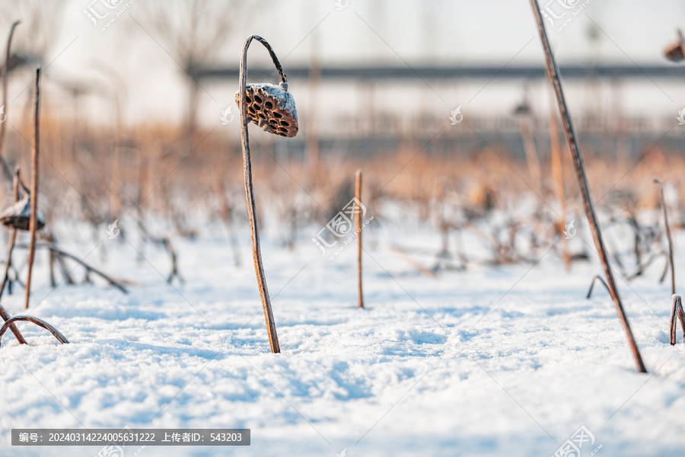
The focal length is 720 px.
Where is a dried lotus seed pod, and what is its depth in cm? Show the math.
Position in the image: (271, 108)
Endpoints: (245, 86), (297, 130)
Span in pixels = sqrt((297 - 245)^2 + (130 - 86)^2) = 68 px
Physical span: about 9.1 cm
Distance from the camera = focal length * physical span / span in pixels = 720 * 9.1 / 68 = 96.4 cm
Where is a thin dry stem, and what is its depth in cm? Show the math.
Position in the image: (35, 190)
Endpoints: (26, 307), (39, 67)
Span in pixels = sqrt((39 - 26)^2 + (307 - 67)^2) = 240 px
Physical span: about 40.2 cm
Distance from the camera = focal length * physical span / span in pixels = 720 * 40.2 / 240 = 120.6 cm
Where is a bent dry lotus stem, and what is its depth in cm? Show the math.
Position in the image: (272, 126)
Endpoints: (261, 37), (275, 353)
Span in pixels = sqrt((275 - 261)^2 + (353 - 37)^2) = 316 px
Physical span: about 42.6 cm
Distance from the camera = focal length * physical span / span in pixels = 720 * 42.6 / 316 = 97.1 cm
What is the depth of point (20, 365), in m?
0.93
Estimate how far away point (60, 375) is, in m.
0.91
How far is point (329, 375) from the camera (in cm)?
93.8
